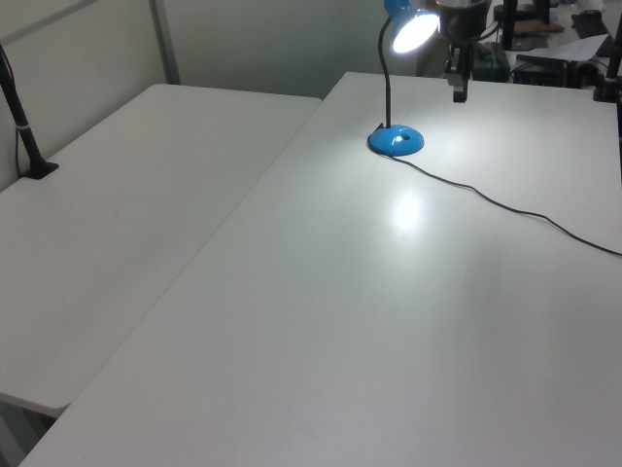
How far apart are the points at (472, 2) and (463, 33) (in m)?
0.052
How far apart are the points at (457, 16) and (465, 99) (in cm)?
15.8
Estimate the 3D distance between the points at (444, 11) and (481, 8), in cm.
5.6
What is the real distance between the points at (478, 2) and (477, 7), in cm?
2.9
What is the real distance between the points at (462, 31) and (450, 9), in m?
0.043
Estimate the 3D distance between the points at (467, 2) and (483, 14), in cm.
4.4
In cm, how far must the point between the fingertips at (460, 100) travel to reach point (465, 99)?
1.4
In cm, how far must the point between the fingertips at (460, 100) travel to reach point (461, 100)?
1.7
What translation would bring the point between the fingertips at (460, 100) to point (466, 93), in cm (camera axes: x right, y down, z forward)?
0.5, -0.8, -1.9
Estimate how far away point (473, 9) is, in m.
0.926
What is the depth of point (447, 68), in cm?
96.2
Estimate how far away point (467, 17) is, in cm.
92.1
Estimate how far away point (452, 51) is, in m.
0.959
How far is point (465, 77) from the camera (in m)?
1.007
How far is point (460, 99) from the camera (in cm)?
103.9
